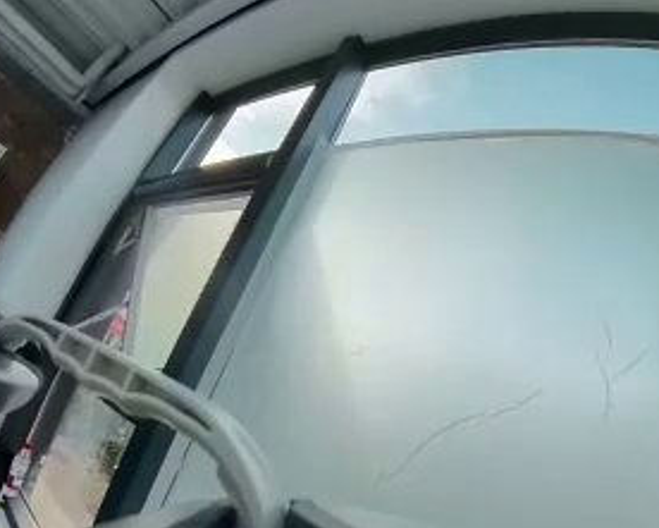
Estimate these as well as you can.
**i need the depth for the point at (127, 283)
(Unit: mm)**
1415

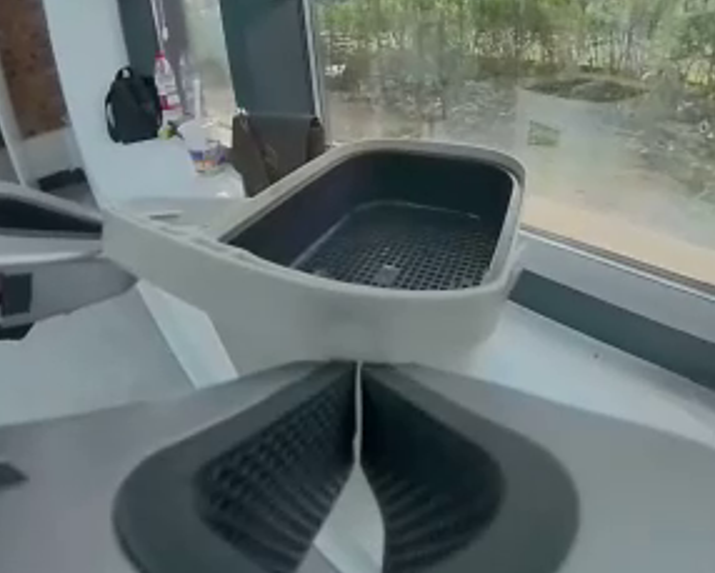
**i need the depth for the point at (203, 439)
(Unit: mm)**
75

